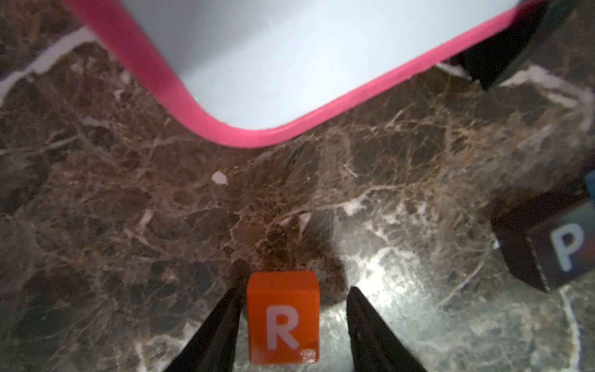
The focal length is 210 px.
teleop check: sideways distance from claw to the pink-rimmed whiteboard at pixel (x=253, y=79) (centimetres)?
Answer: It comes to 0.9 cm left.
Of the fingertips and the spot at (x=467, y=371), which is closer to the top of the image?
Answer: The fingertips are closer to the top edge than the spot at (x=467, y=371).
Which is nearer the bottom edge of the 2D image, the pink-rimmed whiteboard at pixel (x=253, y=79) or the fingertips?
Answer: The fingertips are nearer the bottom of the 2D image than the pink-rimmed whiteboard at pixel (x=253, y=79).
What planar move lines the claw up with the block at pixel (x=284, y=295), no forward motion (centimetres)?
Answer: Roughly 0.3 cm left and 1.2 cm up.
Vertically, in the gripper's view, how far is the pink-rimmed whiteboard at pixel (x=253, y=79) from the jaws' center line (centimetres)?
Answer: That's 8.6 cm up, gripper frame.
